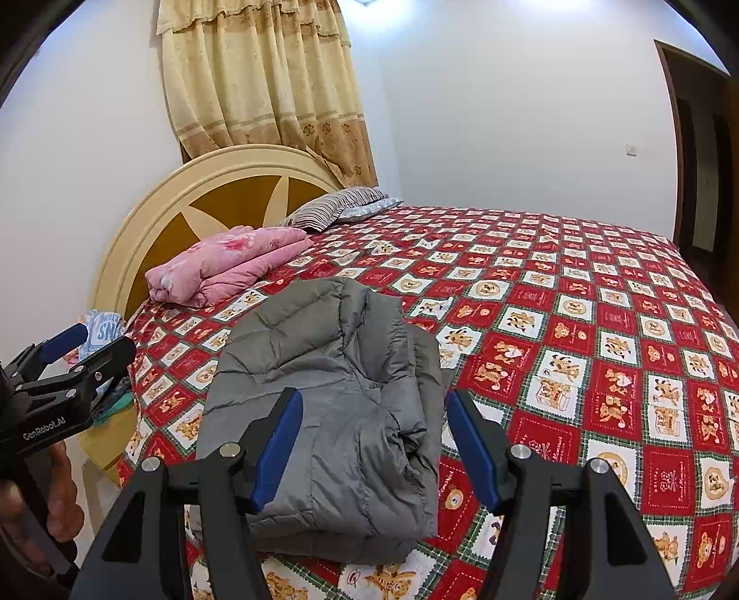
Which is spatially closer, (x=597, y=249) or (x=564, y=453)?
(x=564, y=453)

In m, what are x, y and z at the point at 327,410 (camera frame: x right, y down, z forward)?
(-0.036, 0.094, 0.233)

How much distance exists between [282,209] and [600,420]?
62.95 inches

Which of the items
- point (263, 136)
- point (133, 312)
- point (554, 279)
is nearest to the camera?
point (554, 279)

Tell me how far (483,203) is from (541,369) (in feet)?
6.708

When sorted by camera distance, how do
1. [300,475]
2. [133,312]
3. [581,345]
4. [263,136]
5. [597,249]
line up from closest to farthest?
[300,475] → [581,345] → [597,249] → [133,312] → [263,136]

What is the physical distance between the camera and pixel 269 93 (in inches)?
49.89

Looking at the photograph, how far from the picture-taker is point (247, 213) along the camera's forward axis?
1.328 metres

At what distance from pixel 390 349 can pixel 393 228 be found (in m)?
0.930

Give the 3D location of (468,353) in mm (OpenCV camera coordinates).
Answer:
(148, 79, 410)

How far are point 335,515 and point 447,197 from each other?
7.938 feet

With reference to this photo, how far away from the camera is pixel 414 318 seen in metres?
0.530

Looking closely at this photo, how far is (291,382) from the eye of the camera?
284mm

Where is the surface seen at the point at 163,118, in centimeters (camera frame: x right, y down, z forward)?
(-95.4, -86.4, 88.3)

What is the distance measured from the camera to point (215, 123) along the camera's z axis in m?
1.077

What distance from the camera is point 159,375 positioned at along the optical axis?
481mm

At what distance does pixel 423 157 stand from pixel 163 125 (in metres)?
1.959

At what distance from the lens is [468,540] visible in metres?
0.173

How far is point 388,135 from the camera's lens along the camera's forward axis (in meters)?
2.211

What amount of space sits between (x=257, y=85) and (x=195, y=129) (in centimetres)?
45.9

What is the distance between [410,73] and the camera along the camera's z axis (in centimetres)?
186.6

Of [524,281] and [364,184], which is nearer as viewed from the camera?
[524,281]

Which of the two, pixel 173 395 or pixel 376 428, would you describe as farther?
pixel 173 395
